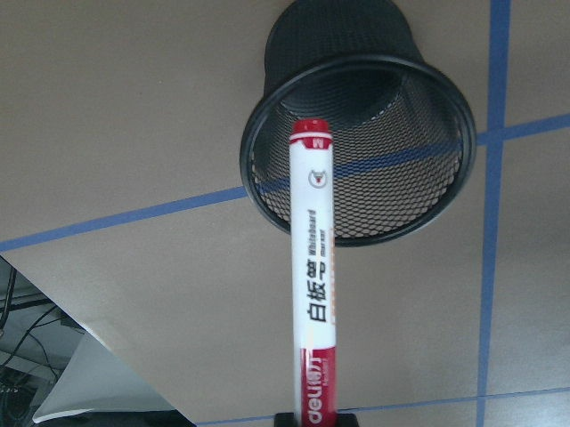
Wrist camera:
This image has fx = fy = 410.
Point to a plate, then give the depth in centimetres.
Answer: plate not visible
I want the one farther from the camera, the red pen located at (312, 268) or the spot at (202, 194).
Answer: the spot at (202, 194)
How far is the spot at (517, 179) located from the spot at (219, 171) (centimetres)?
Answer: 20.8 centimetres
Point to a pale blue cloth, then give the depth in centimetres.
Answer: no pale blue cloth in this image
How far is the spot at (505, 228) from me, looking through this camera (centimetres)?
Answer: 31.8 centimetres
